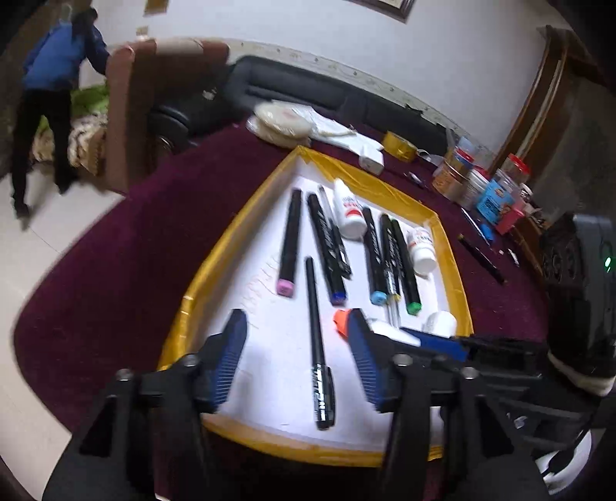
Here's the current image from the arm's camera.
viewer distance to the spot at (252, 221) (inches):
8
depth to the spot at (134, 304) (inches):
5
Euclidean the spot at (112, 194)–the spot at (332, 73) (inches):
67
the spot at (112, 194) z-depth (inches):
44
